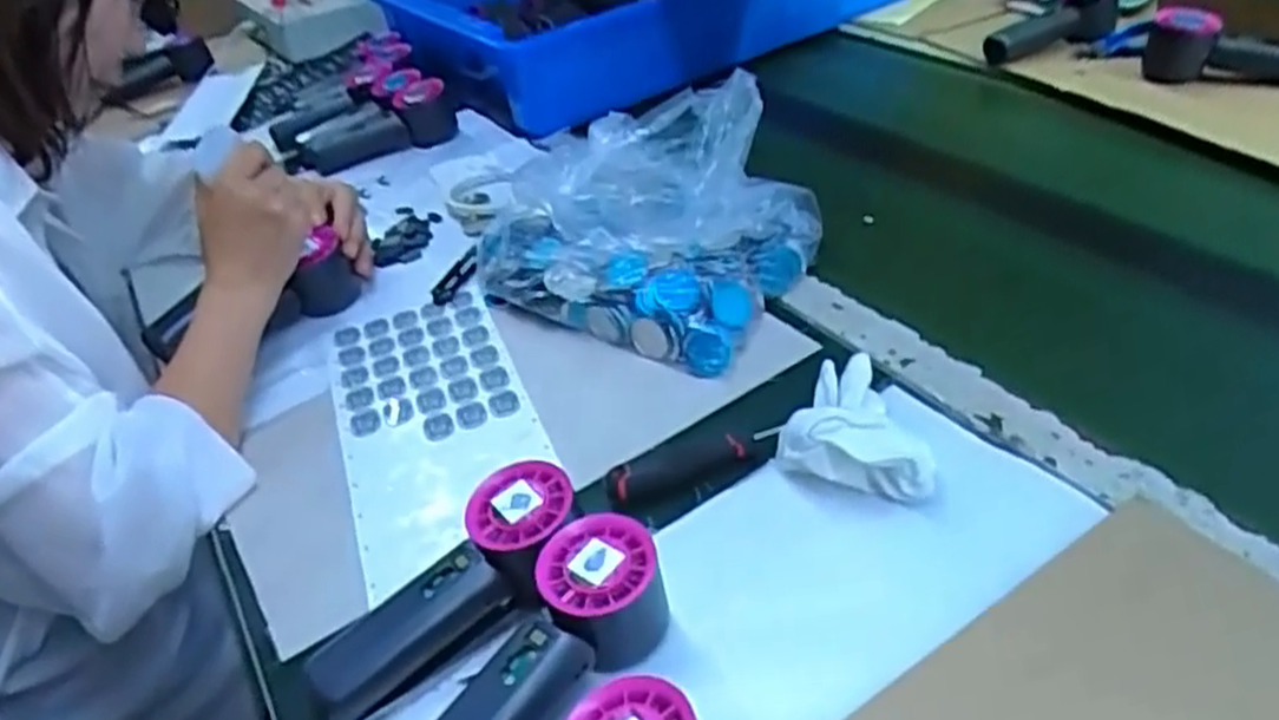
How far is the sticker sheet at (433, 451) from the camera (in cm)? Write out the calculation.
Edges: (343, 328), (421, 574)
Real size: about 17.8 cm
Size in pixels = sqrt((421 - 343)^2 + (574 - 328)^2) = 258 px
Focal length: about 900 px
Distance from the camera = focal length * real size / size in pixels = 900 * 17.8 / 258 = 62.1 cm
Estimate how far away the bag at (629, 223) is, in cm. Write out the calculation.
Edges: (477, 258), (762, 112)
Real size: about 24.4 cm
Size in pixels = sqrt((762 - 477)^2 + (258 - 112)^2) = 320 px
Distance from the camera = focal length * real size / size in pixels = 900 * 24.4 / 320 = 68.6 cm
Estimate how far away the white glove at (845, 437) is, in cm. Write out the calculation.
Edges: (774, 459), (935, 460)
Real size: about 9.2 cm
Size in pixels = sqrt((935 - 774)^2 + (460 - 459)^2) = 161 px
Distance from the camera = focal length * real size / size in pixels = 900 * 9.2 / 161 = 51.4 cm
